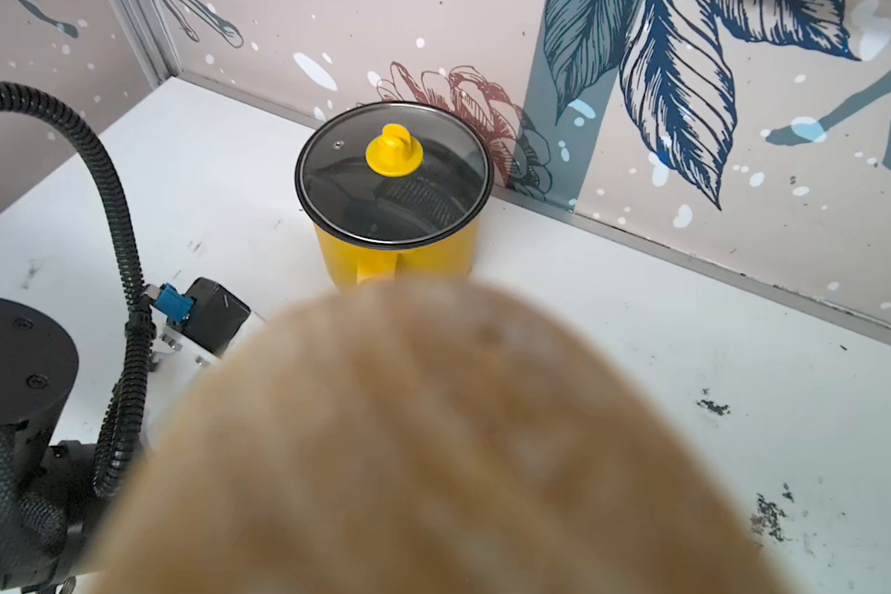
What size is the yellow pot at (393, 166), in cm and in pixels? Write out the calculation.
True span: about 16.4 cm
Opposite edges: (301, 202), (492, 182)
Apparent span = sqrt((492 - 301)^2 + (202 - 182)^2) = 192 px
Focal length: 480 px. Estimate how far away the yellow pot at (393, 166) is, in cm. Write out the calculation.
Distance = focal length * true span / apparent span = 480 * 16.4 / 192 = 41.0 cm
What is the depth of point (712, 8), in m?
0.393
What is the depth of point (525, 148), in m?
0.563
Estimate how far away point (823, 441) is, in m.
0.423
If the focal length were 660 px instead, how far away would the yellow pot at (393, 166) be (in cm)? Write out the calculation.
Distance = focal length * true span / apparent span = 660 * 16.4 / 192 = 56.4 cm
